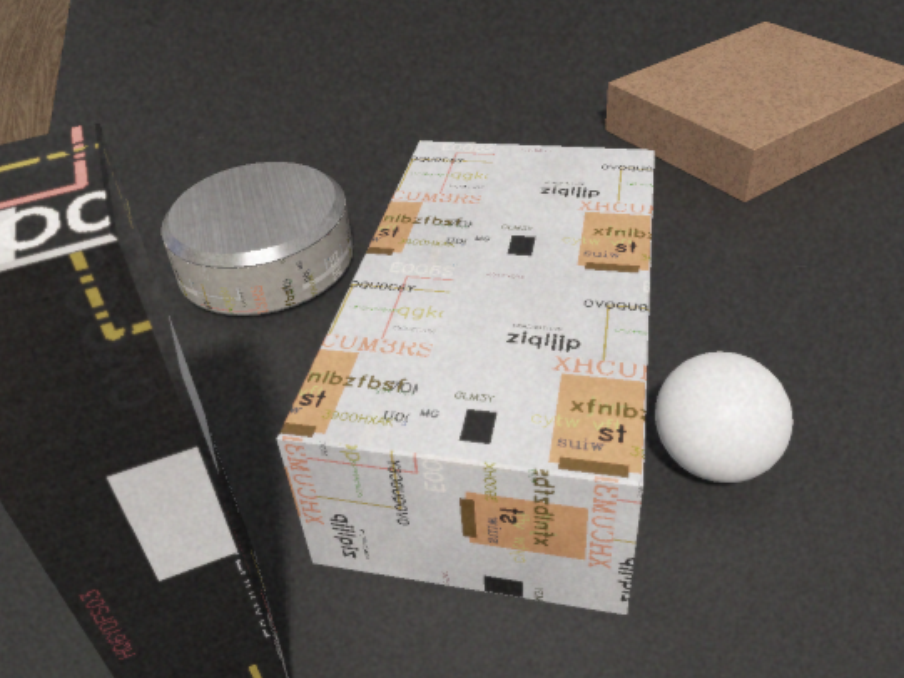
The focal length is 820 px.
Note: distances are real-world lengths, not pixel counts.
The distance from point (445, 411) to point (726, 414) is 90 mm.
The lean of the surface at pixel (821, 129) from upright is 1°.
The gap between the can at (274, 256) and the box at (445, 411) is 35 mm.
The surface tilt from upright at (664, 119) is 1°.
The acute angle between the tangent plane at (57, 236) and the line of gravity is 90°.
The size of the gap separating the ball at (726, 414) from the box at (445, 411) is 6 mm.
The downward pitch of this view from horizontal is 42°.
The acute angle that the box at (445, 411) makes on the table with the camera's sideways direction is 78°.
